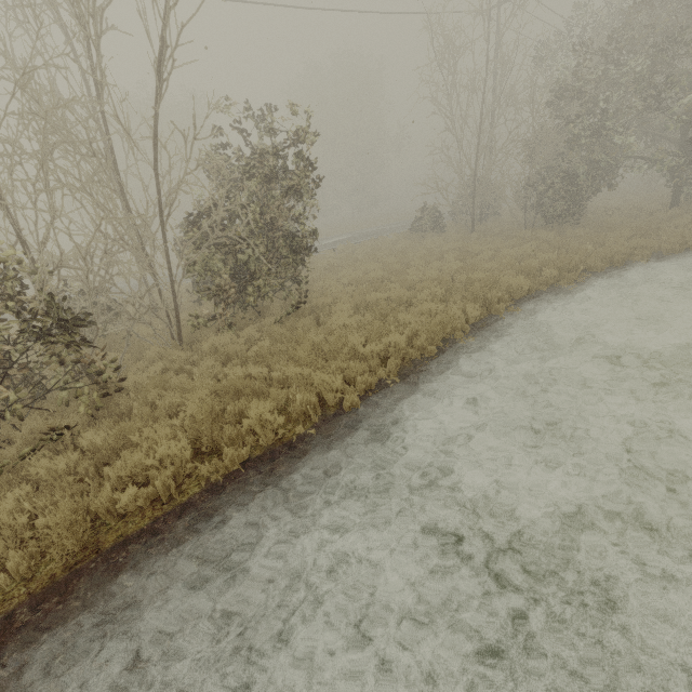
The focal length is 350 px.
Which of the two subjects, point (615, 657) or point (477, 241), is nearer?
point (615, 657)

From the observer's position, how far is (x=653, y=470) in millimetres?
4398

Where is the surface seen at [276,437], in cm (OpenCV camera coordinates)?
(-107, 140, 532)

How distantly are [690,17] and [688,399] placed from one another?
62.8 ft

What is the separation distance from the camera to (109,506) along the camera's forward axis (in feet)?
14.3

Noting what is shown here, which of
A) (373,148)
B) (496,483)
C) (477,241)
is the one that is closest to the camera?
(496,483)

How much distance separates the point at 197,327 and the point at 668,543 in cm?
962

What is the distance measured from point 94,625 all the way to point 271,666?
6.04 ft

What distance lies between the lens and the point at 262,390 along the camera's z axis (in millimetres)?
6930

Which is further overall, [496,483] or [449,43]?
[449,43]

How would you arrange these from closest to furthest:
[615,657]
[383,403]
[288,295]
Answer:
[615,657]
[383,403]
[288,295]

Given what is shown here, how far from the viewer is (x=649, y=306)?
8648 mm

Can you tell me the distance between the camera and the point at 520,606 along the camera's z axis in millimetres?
3209

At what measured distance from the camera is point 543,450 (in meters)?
4.84

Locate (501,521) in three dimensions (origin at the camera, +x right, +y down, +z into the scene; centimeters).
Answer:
(177, 201, 396)

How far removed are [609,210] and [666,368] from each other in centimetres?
1630

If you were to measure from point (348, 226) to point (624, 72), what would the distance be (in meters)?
24.2

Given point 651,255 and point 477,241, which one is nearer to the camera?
point 651,255

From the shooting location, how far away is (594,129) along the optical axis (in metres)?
14.9

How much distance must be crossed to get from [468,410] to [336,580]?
3334 mm

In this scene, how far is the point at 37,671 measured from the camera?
3.05 m

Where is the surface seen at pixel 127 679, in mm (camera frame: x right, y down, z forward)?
(-1872, 2853, 2959)

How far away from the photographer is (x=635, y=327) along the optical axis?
25.6 feet
